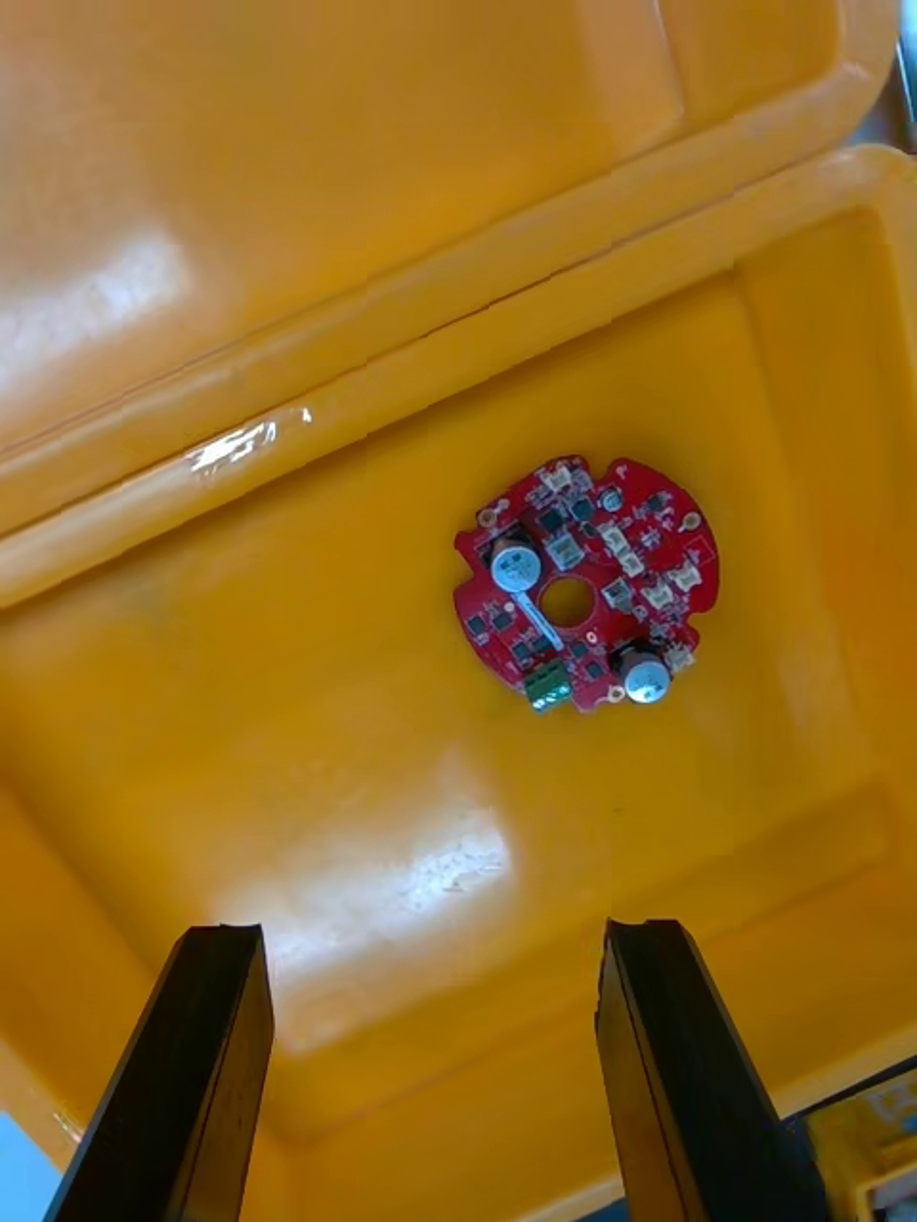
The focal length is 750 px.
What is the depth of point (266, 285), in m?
0.225
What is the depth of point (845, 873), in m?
0.326
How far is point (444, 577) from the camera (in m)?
0.260
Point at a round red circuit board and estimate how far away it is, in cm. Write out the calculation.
Pixel: (610, 556)
Edge pixels: (459, 584), (719, 584)
Size in pixels = 719 - 459 = 260 px
Actual size ≈ 9.0 cm
Distance = focal length × actual size / size in pixels = 750 × 9.0 / 260 = 26.0 cm
